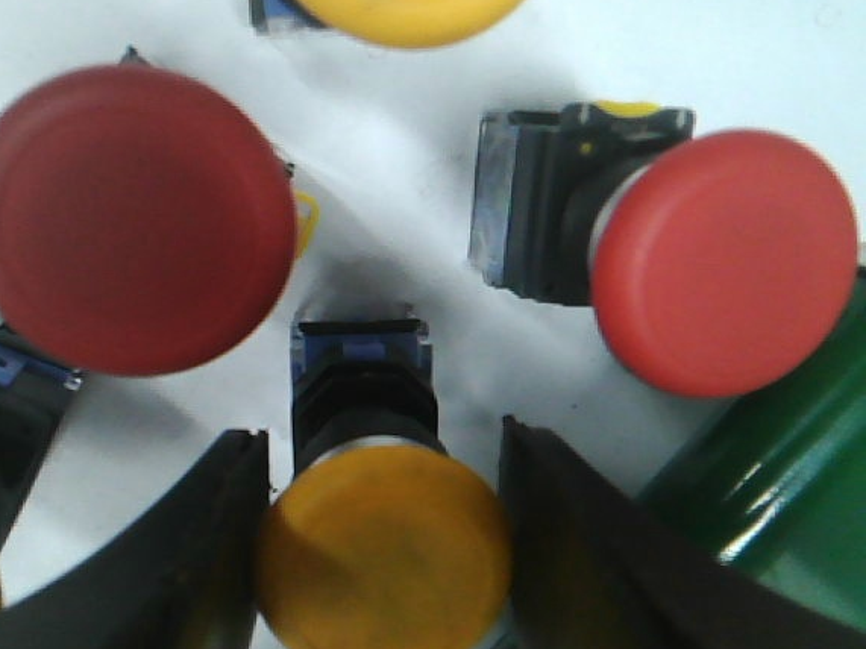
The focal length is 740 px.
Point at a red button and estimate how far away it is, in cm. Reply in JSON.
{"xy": [129, 213], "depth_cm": 8.7}
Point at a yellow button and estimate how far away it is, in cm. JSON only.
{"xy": [385, 551], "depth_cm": 10.1}
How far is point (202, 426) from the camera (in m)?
0.176
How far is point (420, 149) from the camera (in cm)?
16.5
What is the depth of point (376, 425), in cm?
12.2
